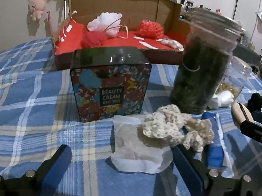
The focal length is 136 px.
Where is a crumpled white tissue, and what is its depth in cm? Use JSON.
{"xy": [134, 149], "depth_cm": 10.9}
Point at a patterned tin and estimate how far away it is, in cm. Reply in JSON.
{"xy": [110, 87], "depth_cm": 11.7}
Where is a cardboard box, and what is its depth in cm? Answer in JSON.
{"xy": [168, 11], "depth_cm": 36.2}
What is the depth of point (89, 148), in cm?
12.0
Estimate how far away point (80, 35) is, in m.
0.30
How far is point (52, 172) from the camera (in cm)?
7.1
